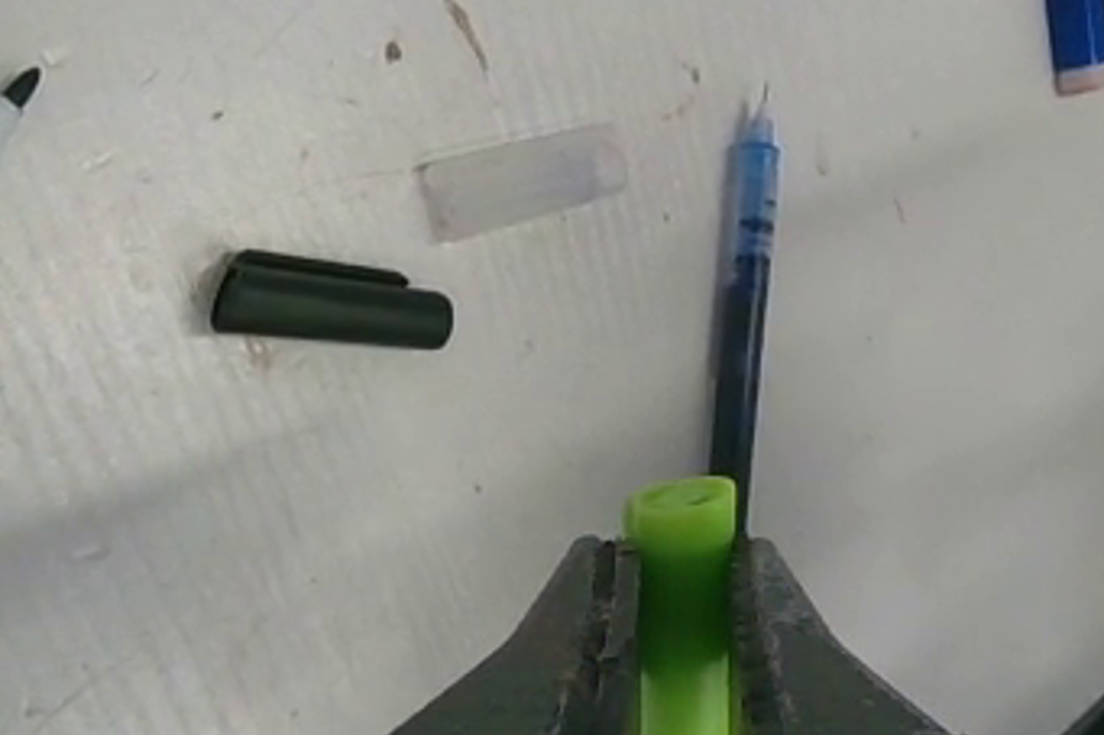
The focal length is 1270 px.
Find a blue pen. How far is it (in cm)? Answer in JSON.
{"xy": [755, 160], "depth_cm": 28.2}
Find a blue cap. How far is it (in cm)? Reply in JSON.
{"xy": [1079, 4], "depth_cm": 35.3}
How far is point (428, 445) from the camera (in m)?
0.237
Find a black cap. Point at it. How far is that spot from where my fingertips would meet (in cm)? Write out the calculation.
Where the fingertips would meet: pixel (688, 568), depth ≈ 14.9 cm
Black cap: pixel (273, 296), depth ≈ 20.8 cm
Forward = object depth − fingertip depth = 20.8 − 14.9 = 5.9 cm
Right of the fingertips ≈ -6.8 cm
Down from the fingertips ≈ -3.7 cm
Total distance = √(forward² + right² + down²) = √(5.9² + (-6.8)² + (-3.7)²) = 9.7 cm
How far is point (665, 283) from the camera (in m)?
0.273
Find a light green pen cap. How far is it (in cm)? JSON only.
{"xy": [675, 522], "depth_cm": 13.7}
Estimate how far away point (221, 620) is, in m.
0.213
